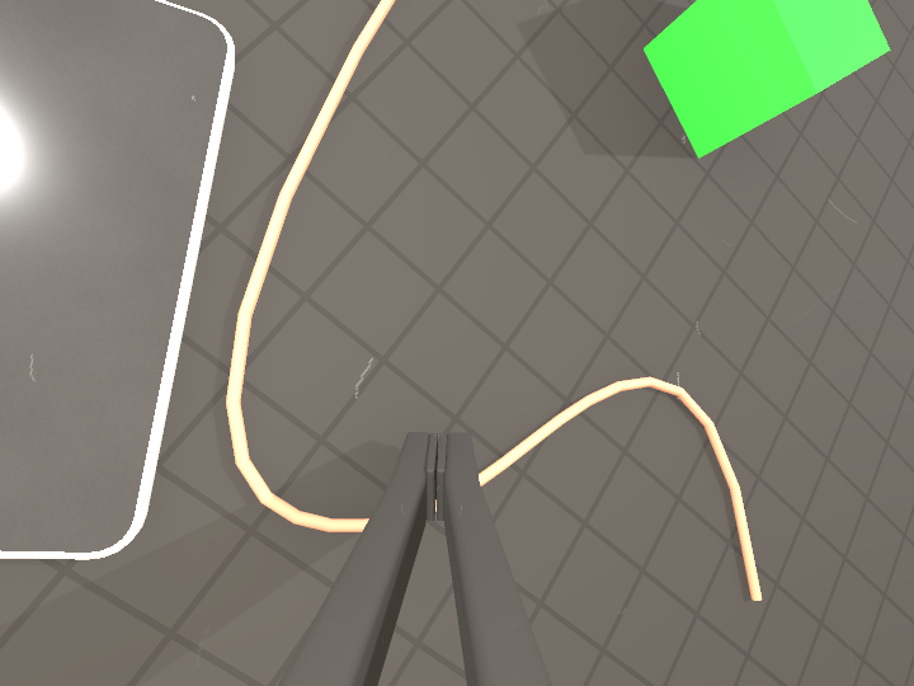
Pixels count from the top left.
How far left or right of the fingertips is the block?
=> Right: 11.5cm
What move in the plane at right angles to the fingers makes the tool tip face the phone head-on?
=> Left: 8.8cm and up: 6.5cm
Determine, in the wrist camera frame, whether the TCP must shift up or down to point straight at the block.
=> Up
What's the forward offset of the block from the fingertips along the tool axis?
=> About 7.7cm
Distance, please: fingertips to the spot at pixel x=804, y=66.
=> About 18.4cm
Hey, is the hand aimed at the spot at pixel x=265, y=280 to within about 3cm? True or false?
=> False
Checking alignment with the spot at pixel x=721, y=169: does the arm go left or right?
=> Right
